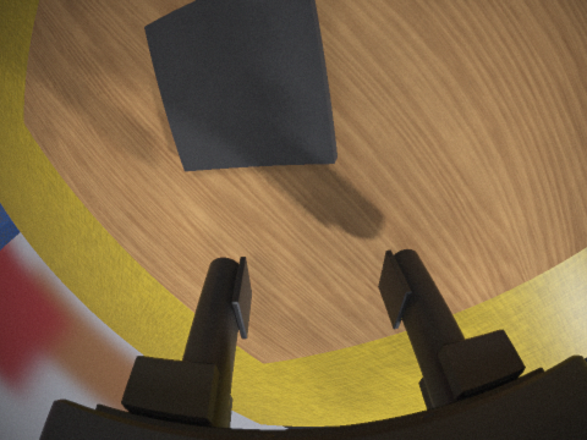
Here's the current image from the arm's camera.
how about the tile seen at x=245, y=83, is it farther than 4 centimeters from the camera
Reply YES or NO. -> YES
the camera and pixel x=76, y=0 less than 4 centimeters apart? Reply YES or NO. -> NO
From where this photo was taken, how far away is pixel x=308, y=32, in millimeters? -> 75
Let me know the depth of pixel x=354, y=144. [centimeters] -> 10.1
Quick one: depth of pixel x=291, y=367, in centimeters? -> 23.5
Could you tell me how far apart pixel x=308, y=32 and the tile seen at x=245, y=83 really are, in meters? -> 0.030
